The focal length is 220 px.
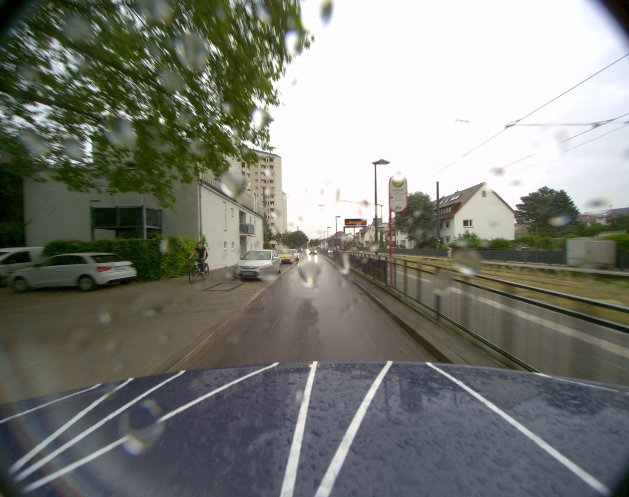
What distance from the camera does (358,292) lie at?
8.02 m

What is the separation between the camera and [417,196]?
43.4m

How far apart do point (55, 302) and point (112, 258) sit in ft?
7.82

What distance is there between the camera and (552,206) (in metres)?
65.1

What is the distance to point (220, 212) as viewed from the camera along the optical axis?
1663 cm

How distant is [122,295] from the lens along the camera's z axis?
764 centimetres

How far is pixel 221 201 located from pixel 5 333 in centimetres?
1363

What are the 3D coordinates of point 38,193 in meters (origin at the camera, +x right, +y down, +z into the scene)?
(-16.75, -3.46, 13.34)

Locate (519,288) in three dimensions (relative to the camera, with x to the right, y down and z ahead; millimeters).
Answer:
(7466, 1365, 8098)

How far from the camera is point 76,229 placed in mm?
13364

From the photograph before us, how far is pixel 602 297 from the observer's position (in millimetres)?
6679

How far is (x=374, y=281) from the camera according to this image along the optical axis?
807 centimetres

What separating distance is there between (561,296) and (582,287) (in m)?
3.21

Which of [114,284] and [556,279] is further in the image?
[556,279]

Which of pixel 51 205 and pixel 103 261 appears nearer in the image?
pixel 103 261

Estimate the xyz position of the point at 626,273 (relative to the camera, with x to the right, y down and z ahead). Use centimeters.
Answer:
(1318, 94, 937)

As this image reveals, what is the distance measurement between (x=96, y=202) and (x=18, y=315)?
35.3 feet

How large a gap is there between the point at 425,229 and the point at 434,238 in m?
3.25

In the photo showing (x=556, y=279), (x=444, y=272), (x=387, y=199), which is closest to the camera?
(x=387, y=199)

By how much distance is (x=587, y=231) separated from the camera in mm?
42995

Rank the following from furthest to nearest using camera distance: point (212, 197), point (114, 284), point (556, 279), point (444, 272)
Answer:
point (212, 197) → point (444, 272) → point (556, 279) → point (114, 284)

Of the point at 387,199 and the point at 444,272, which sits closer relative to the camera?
the point at 387,199

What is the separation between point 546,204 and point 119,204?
97.9m
